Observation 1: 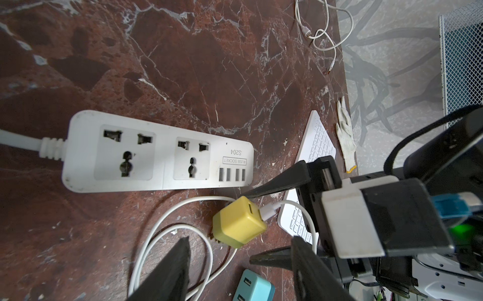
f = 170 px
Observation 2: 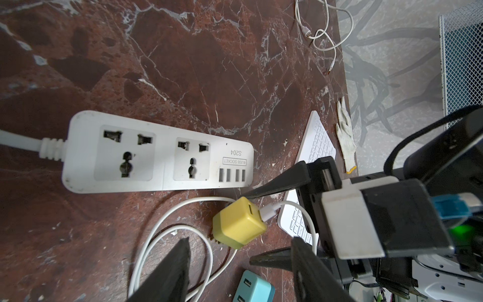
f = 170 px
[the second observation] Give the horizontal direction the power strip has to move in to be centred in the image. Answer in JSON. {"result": "right"}
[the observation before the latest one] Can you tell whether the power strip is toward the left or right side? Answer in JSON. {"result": "left"}
